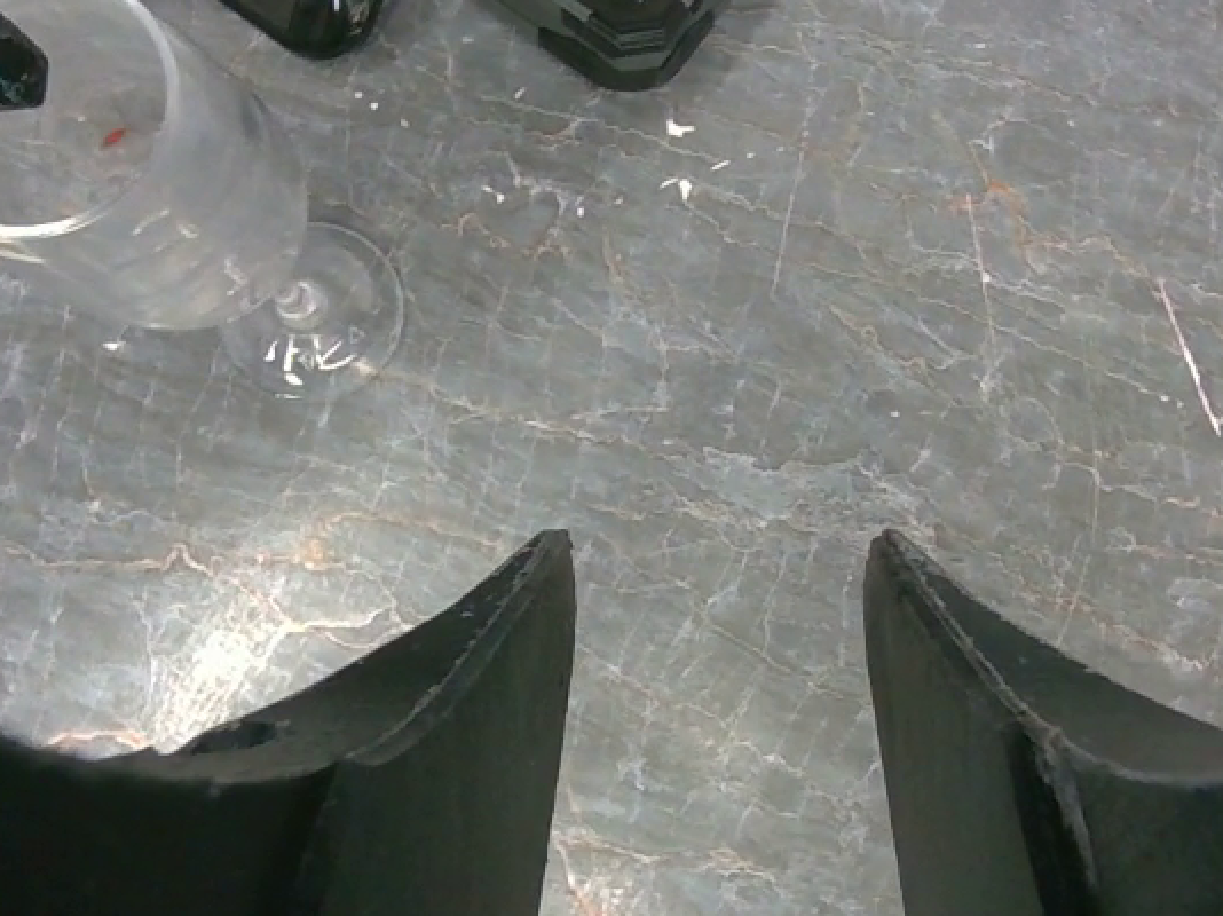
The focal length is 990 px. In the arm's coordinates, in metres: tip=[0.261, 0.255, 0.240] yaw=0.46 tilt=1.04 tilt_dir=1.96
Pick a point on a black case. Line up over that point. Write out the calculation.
Black case: at (617, 35)
Going straight down, the gripper lands at: (658, 572)
Error right in the image: about -0.018 m
Error up in the image: about 0.184 m
Image right, in the arm's axes = (cos(yaw), sin(yaw)) = (cos(0.46), sin(0.46)) = (0.896, 0.444)
Image up, in the arm's axes = (-sin(yaw), cos(yaw)) = (-0.444, 0.896)
Move = error right * image right + error up * image up = -0.018 * (0.896, 0.444) + 0.184 * (-0.444, 0.896) = (-0.098, 0.157) m
New position = tip + move = (0.261, 0.255) + (-0.098, 0.157) = (0.163, 0.412) m
Length of the move = sqrt((-0.098)^2 + 0.157^2) = 0.185 m
Lined up already (within 0.02 m)? 0.185 >= 0.02, so no
